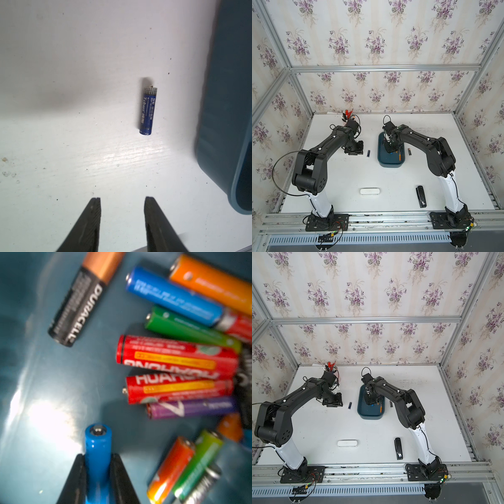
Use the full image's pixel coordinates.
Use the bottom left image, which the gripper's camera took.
the bright blue battery at (98, 439) camera depth: 7.8 cm
range to point (91, 278): 6.6 cm
deeper object, point (207, 500) vs point (49, 309): Point (207, 500)
depth reading for point (158, 267): 7.7 cm
point (101, 412) depth estimate: 9.4 cm
estimated depth of point (245, 415): 8.9 cm
point (204, 368) distance to camera: 7.9 cm
